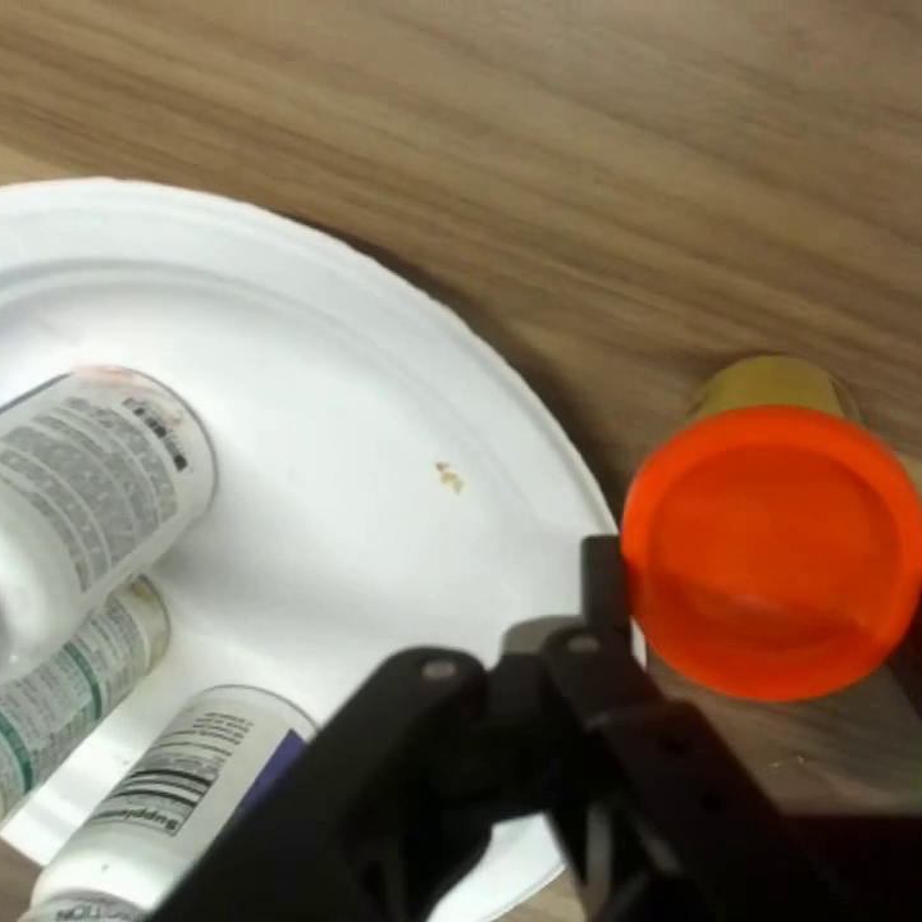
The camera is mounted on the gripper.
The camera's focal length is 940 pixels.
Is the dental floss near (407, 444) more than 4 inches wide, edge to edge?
I can't tell, because I don't see any dental floss.
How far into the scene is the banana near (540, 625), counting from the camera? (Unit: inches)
This photo doesn't show any banana.
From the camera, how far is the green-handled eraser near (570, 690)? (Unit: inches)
The camera can't see the green-handled eraser from here.
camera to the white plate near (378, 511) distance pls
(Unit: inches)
9.0 inches
